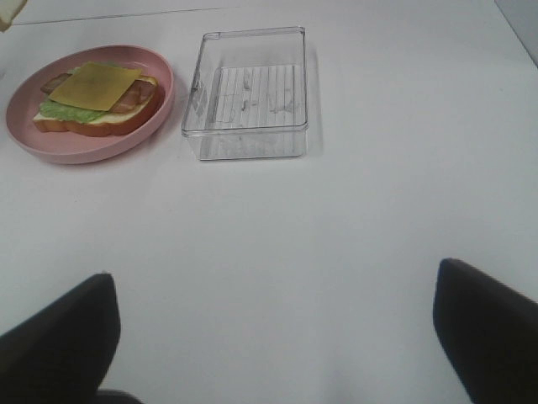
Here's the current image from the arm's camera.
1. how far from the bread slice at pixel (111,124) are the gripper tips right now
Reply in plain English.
The bread slice at pixel (111,124) sits 42.1 centimetres from the gripper's fingertips.
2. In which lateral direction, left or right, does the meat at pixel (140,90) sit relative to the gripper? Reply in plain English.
The lateral correction needed for the meat at pixel (140,90) is to the left.
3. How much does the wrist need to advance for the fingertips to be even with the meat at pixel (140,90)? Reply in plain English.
The forward distance from the fingertips along the gripper's pointing direction to the meat at pixel (140,90) is 42.2 centimetres.
